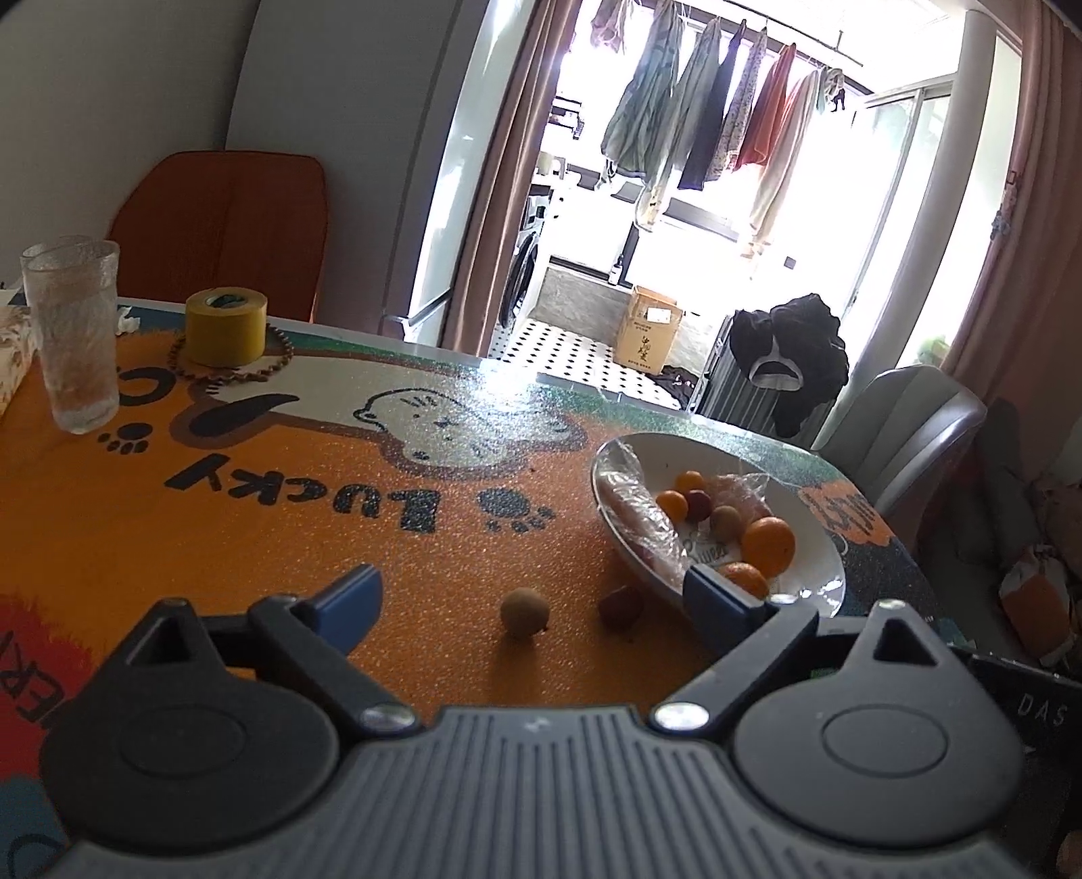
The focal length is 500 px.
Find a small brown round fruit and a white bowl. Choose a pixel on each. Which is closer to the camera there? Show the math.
Small brown round fruit: pixel (524, 608), depth ~ 24.0 cm
White bowl: pixel (817, 575), depth ~ 31.7 cm
Comparison: 24.0 < 31.7
Answer: small brown round fruit
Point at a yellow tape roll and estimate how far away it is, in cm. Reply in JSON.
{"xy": [223, 318], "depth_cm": 35.1}
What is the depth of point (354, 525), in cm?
27.8
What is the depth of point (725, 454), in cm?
40.8
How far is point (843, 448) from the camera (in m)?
1.367
